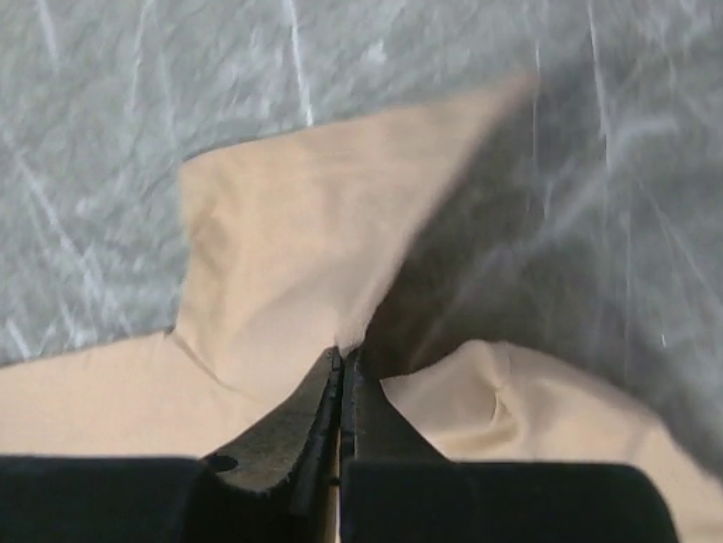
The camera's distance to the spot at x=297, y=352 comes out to 26 centimeters.
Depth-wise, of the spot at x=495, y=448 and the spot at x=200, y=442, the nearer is the spot at x=495, y=448.
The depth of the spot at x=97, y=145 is 30 centimeters.
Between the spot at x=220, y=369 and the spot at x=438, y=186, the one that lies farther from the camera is the spot at x=220, y=369.
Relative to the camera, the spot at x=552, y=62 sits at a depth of 19 centimeters.
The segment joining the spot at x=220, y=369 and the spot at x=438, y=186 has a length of 15 centimeters.
